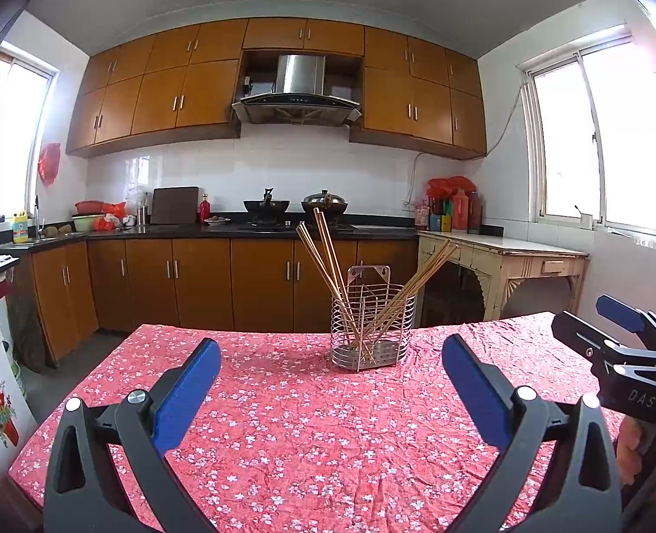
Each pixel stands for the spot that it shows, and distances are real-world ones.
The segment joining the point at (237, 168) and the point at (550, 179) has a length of 2.34 m.
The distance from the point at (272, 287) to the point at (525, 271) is 1.32 m.
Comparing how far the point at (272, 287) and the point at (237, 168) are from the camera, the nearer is the point at (272, 287).
